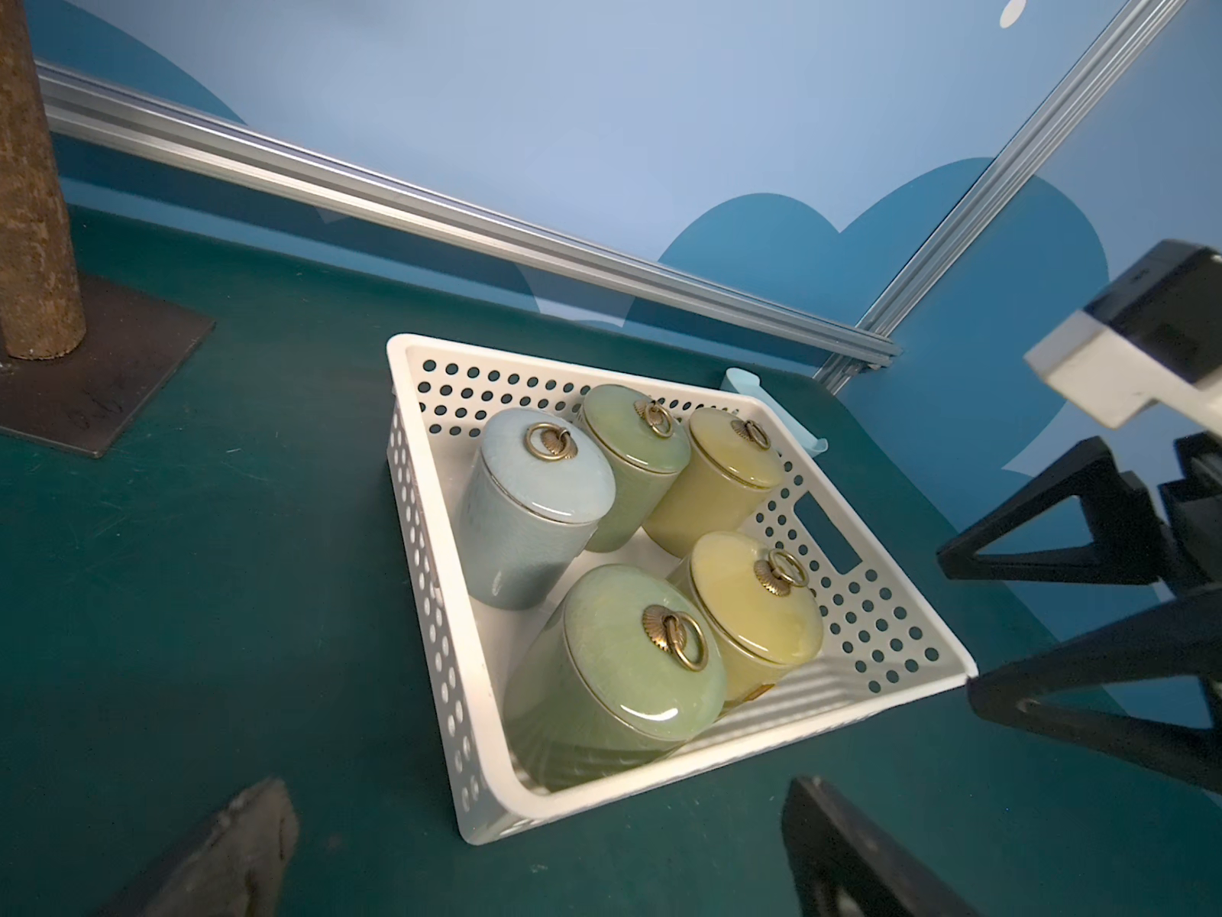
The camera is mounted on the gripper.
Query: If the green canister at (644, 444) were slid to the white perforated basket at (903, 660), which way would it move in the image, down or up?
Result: Down.
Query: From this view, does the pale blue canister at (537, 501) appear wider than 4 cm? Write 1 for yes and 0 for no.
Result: 1
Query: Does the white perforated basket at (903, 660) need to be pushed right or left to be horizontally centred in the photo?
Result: Left.
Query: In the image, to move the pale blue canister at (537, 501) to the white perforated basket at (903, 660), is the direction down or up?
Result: Down.
